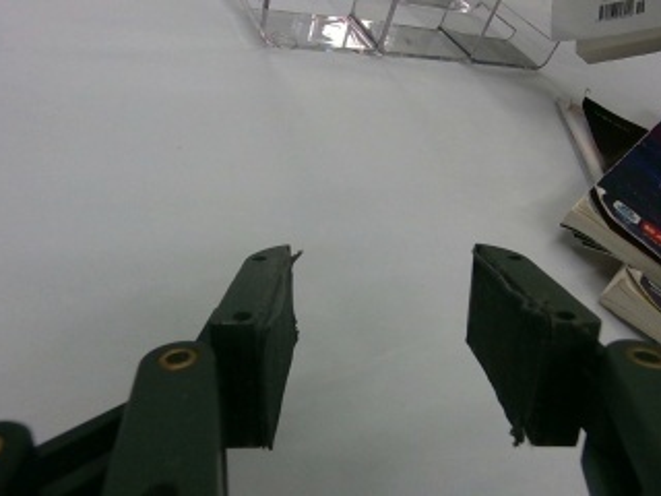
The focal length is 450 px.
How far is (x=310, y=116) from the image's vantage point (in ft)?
0.75

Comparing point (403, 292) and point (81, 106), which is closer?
point (403, 292)

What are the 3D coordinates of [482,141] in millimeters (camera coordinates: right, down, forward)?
(90, -63, 262)

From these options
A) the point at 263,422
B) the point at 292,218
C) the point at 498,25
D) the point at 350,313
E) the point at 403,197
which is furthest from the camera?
the point at 498,25

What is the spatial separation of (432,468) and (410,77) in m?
0.24

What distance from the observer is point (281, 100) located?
0.763ft

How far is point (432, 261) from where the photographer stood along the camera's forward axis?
18.2cm

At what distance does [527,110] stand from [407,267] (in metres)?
0.20

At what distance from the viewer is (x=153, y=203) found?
163 mm

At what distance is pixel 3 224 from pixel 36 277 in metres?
0.02

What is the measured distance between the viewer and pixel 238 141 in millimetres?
201

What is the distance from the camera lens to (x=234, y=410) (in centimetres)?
7.4

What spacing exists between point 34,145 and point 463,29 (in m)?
0.34

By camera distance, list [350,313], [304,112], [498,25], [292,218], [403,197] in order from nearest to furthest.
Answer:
[350,313] < [292,218] < [403,197] < [304,112] < [498,25]

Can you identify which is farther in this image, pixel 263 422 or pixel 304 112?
pixel 304 112

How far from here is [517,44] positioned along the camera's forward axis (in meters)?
0.40

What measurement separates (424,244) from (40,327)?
136 mm

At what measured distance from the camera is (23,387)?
113 mm

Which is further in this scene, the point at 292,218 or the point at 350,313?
the point at 292,218

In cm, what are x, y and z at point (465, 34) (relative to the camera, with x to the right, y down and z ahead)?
(11.4, -17.9, 37.0)

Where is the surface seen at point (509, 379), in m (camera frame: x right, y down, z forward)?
(0.033, 0.024, 0.081)

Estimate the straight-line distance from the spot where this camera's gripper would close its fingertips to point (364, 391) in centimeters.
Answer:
4.3

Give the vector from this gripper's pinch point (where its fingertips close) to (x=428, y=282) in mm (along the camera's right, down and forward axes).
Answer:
(25, 6, 60)

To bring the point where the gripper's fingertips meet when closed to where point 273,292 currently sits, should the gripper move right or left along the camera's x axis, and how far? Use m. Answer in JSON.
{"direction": "left", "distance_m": 0.024}

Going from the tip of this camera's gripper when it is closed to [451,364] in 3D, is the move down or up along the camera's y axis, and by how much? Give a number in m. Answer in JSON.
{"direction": "down", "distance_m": 0.032}

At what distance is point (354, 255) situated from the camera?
17.2cm
